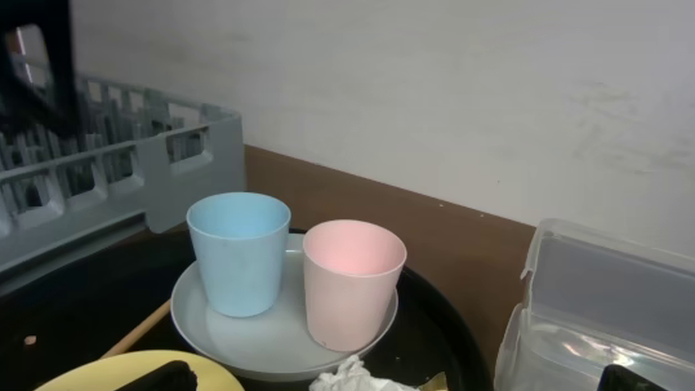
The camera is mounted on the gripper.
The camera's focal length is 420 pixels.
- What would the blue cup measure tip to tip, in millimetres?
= 103
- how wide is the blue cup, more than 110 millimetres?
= No.
